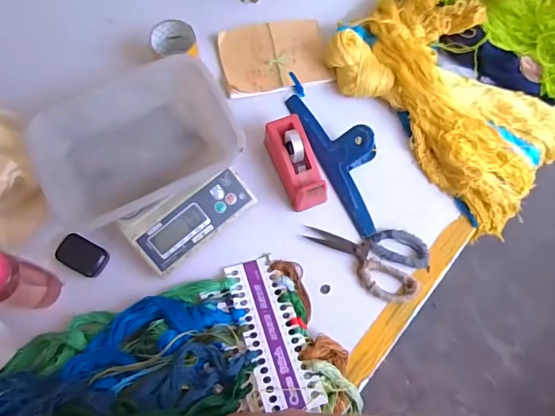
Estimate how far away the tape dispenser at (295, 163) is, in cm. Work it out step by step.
Edge pixels: (276, 119), (314, 207)
Real span ≈ 16.1 cm
Span in the image = √((314 - 276)² + (207 - 119)²) = 96 px
Focal length ≈ 410 px
Distance = focal length × real span / span in the image = 410 × 16.1 / 96 = 68.8 cm
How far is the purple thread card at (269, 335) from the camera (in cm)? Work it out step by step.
Edge pixels: (242, 262), (294, 409)
Real span ≈ 23.7 cm
Span in the image = √((294 - 242)² + (409 - 262)²) = 156 px
Distance = focal length × real span / span in the image = 410 × 23.7 / 156 = 62.3 cm
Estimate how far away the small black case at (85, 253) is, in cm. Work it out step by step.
Edge pixels: (59, 243), (104, 268)
Real span ≈ 8.3 cm
Span in the image = √((104 - 59)² + (268 - 243)²) = 51 px
Distance = focal length × real span / span in the image = 410 × 8.3 / 51 = 66.7 cm
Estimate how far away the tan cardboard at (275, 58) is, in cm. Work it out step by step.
Edge pixels: (220, 65), (326, 46)
Real span ≈ 20.7 cm
Span in the image = √((326 - 220)² + (65 - 46)²) = 108 px
Distance = focal length × real span / span in the image = 410 × 20.7 / 108 = 78.6 cm
